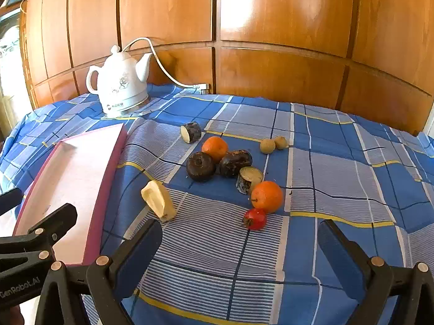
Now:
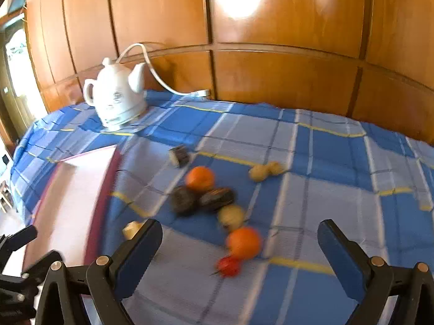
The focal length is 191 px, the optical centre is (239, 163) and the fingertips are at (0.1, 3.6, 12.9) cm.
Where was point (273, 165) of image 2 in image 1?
[279, 139]
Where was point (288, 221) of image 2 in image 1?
[299, 184]
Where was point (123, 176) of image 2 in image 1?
[133, 149]
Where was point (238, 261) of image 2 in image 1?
[264, 212]
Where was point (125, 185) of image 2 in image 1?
[136, 156]
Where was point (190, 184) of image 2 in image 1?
[206, 151]
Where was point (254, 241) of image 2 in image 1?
[278, 192]
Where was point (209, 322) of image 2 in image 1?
[241, 274]
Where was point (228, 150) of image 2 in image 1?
[235, 129]
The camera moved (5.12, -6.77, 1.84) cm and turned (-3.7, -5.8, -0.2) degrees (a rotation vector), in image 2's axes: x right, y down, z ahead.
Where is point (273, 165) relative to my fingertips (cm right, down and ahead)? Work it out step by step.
In image 1: (279, 139)
Lens distortion: small
With the camera's turn undone = (279, 139) rotated by (3.7, 5.8, 0.2) degrees = (300, 126)
Shift in y = 126 − 165 = -39 px
Pixels from centre = 126 − 163 = -37 px
Depth = (focal length × move down − pixels from centre × move ahead) ÷ shift = (191 × (-6.77) − (-37) × 1.84) ÷ (-39) = (-1293.07 − (-68.08)) ÷ (-39) = -1224.99 ÷ (-39) = 31.4 cm
Right of the camera = (x − centre x) × depth ÷ focal length = (273 − 239) × 31.4 ÷ 191 = 5.6 cm
Down from the camera = (y − centre y) × depth ÷ focal length = (165 − 163) × 31.4 ÷ 191 = 0.3 cm
From the fingertips = (right, down, depth) − fingertips = (5.6, 0.3, 31.4) − (0.1, 3.6, 12.9) = (5.5, -3.3, 18.5) cm
Would closing now pinch that exact spot? no
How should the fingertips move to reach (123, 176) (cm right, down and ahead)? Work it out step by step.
In image 1: (133, 149)
Lens distortion: too large to triangulate
Estimated depth ≈ 28.5 cm
Right of the camera ≈ -19.9 cm
Down from the camera ≈ 2.2 cm
From the fingertips = (right, down, depth) − fingertips = (-19.9, 2.2, 28.5) − (0.1, 3.6, 12.9) = (-20.0, -1.4, 15.6) cm
Would closing now pinch that exact spot? no
